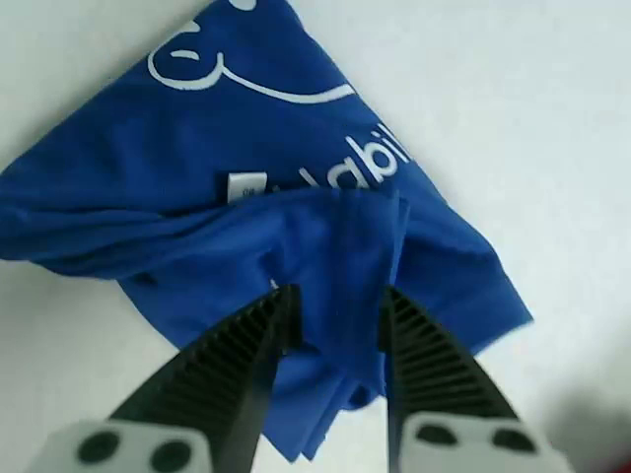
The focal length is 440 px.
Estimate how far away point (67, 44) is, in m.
0.175
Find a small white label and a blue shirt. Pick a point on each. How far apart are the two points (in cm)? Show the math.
Small white label: at (242, 188), depth ≈ 16.0 cm
Blue shirt: at (247, 118), depth ≈ 16.3 cm
Gap in the image plane ≈ 2.6 cm
Depth gap = 16.3 - 16.0 = 0.3 cm
Straight-line distance = √(gap in the image plane² + depth gap²) = √(2.6² + 0.3²) = 2.6 cm
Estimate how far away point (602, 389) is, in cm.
21.5
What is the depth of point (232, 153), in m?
0.161
